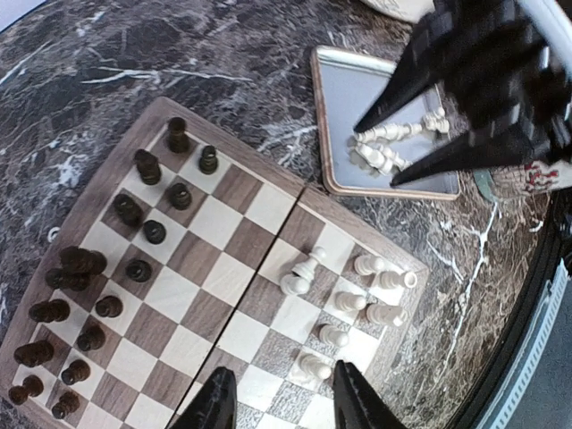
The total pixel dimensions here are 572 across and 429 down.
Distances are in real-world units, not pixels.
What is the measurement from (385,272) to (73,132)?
11.92 inches

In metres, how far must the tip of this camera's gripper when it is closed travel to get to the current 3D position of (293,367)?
0.134

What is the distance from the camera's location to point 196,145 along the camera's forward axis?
229mm

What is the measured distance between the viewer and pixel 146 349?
0.618 feet

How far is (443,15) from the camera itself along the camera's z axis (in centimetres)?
9.6

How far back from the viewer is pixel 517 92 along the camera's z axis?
3.49 inches

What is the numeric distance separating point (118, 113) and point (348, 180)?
0.733ft

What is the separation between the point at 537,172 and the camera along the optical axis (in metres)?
0.246

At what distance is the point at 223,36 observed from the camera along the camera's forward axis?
0.288 m

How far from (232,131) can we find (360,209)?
13.8cm

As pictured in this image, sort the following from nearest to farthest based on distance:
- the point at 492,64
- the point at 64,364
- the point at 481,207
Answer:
1. the point at 492,64
2. the point at 64,364
3. the point at 481,207

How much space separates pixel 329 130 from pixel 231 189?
124 mm

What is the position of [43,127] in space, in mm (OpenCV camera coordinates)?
(-220, -82, 221)

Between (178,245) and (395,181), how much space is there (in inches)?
5.91

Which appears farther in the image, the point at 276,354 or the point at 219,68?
the point at 219,68

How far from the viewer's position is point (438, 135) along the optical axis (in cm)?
33.2

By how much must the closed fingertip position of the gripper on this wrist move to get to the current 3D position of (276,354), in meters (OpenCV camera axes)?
(-0.004, 0.048, 0.118)

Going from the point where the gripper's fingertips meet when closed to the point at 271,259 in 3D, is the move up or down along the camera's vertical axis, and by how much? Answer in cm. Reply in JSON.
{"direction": "up", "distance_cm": 2.1}

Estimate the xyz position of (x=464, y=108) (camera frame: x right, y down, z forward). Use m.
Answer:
(0.080, -0.046, 0.110)

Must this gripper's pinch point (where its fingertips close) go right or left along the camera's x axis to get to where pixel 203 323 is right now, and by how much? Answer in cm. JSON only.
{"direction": "left", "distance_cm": 5.5}

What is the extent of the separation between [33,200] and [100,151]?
0.076 meters

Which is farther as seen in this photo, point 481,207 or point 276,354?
point 481,207

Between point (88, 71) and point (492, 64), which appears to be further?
point (88, 71)

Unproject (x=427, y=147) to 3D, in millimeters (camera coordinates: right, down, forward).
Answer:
(175, -80, 324)

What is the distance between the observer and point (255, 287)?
217 millimetres

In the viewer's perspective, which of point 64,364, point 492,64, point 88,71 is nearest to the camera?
point 492,64

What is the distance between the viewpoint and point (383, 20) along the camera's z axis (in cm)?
36.4
